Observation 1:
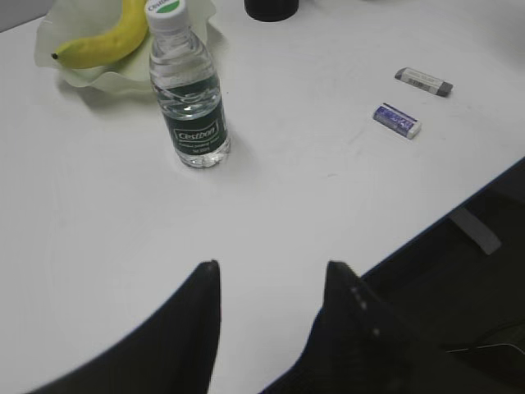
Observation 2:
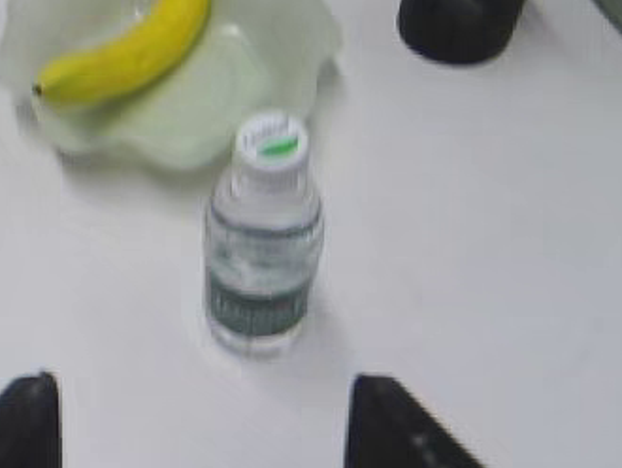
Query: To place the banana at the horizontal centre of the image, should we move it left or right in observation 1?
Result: Right
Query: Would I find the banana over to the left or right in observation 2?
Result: Left
